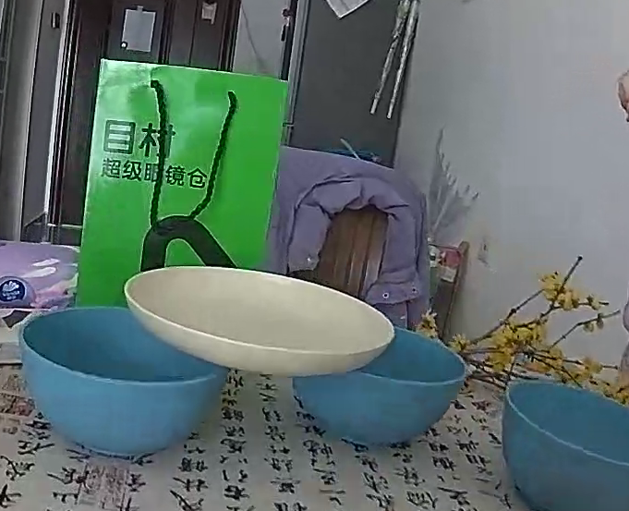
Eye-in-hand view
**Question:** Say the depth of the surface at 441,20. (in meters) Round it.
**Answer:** Roughly 2.7 metres.

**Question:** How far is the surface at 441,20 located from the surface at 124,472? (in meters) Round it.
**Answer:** Roughly 2.7 metres.

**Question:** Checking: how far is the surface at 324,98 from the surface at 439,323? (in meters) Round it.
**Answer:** Roughly 1.3 metres.

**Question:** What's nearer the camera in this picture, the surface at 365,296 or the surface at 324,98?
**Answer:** The surface at 365,296.

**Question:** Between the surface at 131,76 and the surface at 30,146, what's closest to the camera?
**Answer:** The surface at 131,76.

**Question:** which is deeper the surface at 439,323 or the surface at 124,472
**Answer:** The surface at 439,323.

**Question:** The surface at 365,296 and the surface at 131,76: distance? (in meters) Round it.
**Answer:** Roughly 0.8 metres.

